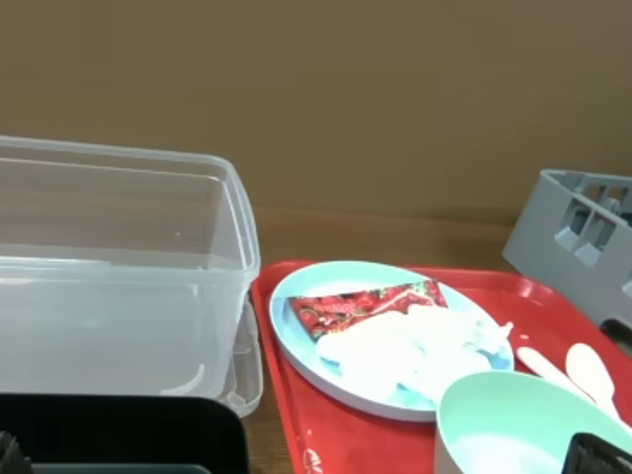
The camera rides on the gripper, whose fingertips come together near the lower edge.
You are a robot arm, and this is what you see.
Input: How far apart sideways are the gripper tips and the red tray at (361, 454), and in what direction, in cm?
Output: Right by 3.9 cm.
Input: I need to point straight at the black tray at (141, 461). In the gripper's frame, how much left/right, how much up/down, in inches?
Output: Left by 3.3 in; down by 6.0 in.
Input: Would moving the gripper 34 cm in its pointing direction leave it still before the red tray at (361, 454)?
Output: No.
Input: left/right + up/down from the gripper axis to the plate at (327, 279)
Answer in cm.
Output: Right by 2.5 cm; down by 14.5 cm.
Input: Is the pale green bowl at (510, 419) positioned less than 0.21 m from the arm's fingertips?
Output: No.
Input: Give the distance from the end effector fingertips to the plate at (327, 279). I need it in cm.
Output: 37.8 cm.
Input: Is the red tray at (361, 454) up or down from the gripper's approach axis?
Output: Down.
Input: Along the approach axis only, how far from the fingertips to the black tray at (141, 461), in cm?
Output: 15.1 cm.
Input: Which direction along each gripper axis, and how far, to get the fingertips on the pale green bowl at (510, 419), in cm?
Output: Right by 13.2 cm; down by 16.4 cm; forward by 19.6 cm.
